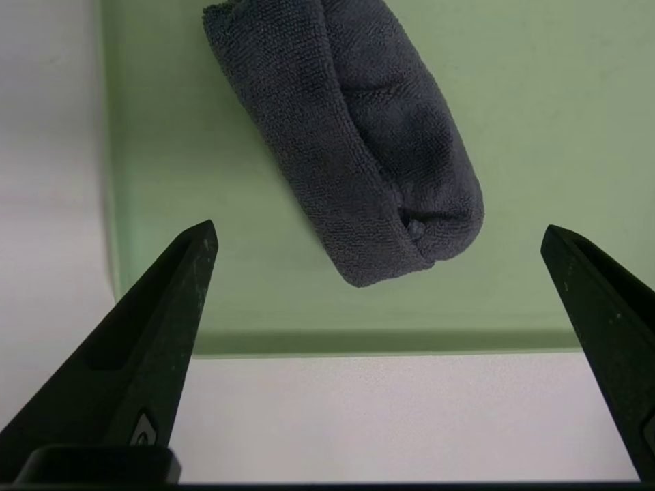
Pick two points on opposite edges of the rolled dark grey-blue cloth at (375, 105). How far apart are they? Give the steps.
Actual size ≈ 6.2 cm
Edges: (277, 162), (430, 74)
Size in the image = √((430 - 277)² + (162 - 74)²) = 177 px
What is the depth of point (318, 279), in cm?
21.4
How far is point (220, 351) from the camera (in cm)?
21.6
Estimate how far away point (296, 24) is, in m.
0.13
